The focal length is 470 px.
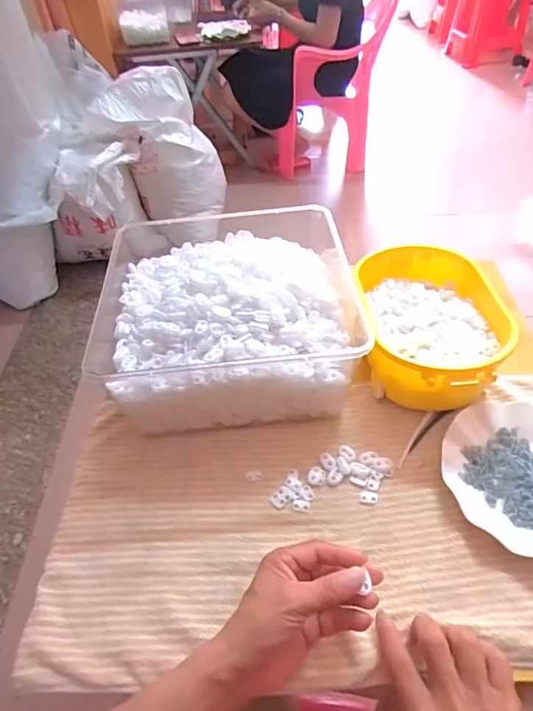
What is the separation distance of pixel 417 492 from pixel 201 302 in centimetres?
32.1

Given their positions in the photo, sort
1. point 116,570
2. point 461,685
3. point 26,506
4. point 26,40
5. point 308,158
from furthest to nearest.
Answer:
point 308,158 → point 26,40 → point 26,506 → point 116,570 → point 461,685

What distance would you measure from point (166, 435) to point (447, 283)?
43.6 cm

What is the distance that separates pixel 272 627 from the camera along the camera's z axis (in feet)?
1.169

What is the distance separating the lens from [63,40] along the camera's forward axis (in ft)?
5.851

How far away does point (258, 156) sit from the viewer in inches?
85.12

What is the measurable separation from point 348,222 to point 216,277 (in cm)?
164.9

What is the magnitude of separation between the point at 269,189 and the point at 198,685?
6.786ft

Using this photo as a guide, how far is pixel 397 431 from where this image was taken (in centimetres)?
57.2

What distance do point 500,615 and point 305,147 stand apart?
2.241m

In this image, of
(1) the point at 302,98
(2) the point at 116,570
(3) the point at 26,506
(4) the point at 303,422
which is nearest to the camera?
(2) the point at 116,570

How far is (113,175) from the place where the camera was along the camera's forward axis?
1.480 metres

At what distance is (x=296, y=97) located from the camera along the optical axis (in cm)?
190.7

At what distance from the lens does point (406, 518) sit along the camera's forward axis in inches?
19.60

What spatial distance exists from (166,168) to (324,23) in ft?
2.585

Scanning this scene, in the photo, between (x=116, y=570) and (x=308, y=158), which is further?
(x=308, y=158)

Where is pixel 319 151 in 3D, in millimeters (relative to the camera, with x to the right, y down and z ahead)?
(258, -1002, 2311)

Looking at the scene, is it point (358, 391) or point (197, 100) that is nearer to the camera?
point (358, 391)

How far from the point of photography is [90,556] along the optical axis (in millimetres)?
484

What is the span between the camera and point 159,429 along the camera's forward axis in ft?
1.866

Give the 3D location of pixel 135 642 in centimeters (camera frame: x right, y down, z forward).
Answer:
(-11.9, 26.1, 42.8)

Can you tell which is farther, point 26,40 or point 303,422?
point 26,40

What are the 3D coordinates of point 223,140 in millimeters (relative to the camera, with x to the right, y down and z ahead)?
(-200, -1001, 2191)
